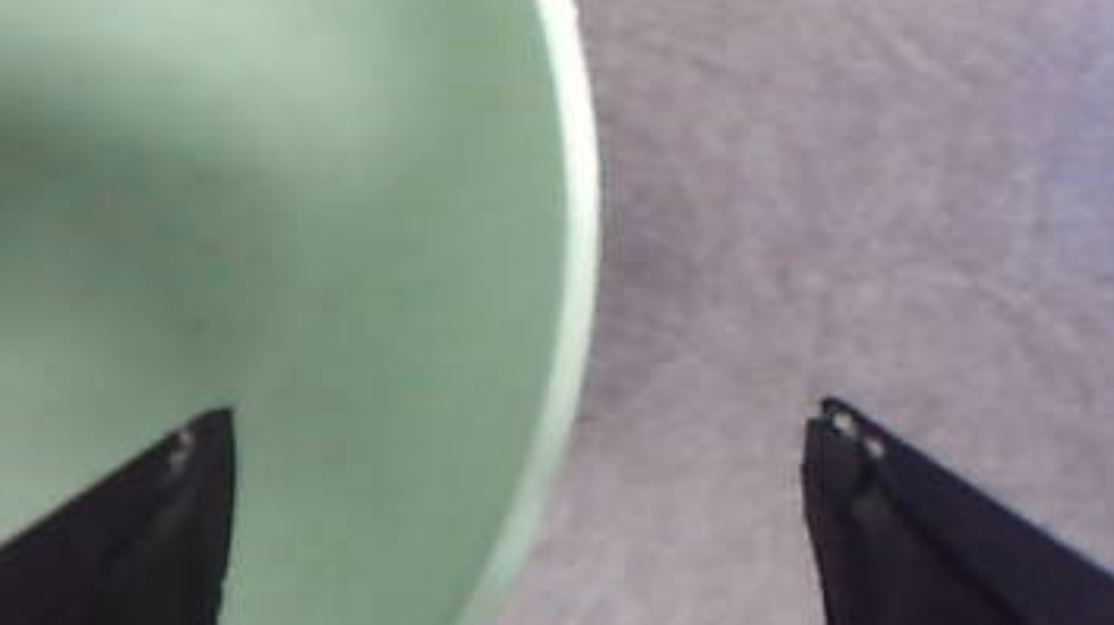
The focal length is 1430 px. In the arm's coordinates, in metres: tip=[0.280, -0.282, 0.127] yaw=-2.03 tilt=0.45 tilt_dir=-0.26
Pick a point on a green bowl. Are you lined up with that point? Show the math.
Green bowl: at (39, 52)
Spot straight below the gripper: (536, 433)
Gap right in the picture ≈ -0.087 m
Gap up in the picture ≈ 0.053 m
Picture right, in the arm's axes = (cos(yaw), sin(yaw)) = (cos(-2.03), sin(-2.03)) = (-0.443, -0.896)
Picture up, in the arm's axes = (-sin(yaw), cos(yaw)) = (0.896, -0.443)
Move = gap right * picture right + gap up * picture up = -0.087 * (-0.443, -0.896) + 0.053 * (0.896, -0.443) = (0.086, 0.054) m
New position = tip + move = (0.280, -0.282) + (0.086, 0.054) = (0.366, -0.228) m
Length of the move = sqrt(0.086^2 + 0.054^2) = 0.102 m
Lined up (within 0.02 m)? 0.102 >= 0.02, so no
